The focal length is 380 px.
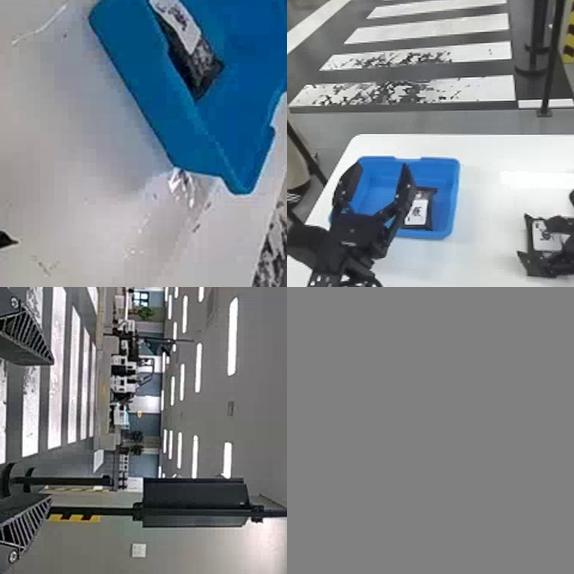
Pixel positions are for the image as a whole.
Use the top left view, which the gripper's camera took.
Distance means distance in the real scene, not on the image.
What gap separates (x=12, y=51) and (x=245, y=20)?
15.21 inches

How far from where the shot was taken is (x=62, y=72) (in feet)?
1.003

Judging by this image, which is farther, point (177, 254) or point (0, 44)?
point (177, 254)

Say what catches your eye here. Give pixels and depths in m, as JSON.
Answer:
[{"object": "table", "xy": [32, 160], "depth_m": 0.272}]

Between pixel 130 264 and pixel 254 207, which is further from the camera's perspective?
pixel 254 207

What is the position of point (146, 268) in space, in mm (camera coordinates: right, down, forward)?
(1, 116, 356)

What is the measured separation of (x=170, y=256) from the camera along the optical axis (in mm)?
387

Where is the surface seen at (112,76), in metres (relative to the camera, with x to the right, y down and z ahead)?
(-0.030, -0.063, 0.356)

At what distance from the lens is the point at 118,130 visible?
35.0 centimetres

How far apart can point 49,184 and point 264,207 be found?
389mm

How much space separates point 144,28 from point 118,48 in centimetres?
4.3

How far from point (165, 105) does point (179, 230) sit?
0.450ft

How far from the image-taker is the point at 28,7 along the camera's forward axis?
287mm

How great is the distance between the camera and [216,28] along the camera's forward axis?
1.792ft

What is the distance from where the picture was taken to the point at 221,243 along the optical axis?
0.467 metres

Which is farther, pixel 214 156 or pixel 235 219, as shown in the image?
pixel 235 219

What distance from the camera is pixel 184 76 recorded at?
1.271ft

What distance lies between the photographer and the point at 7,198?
25.2cm
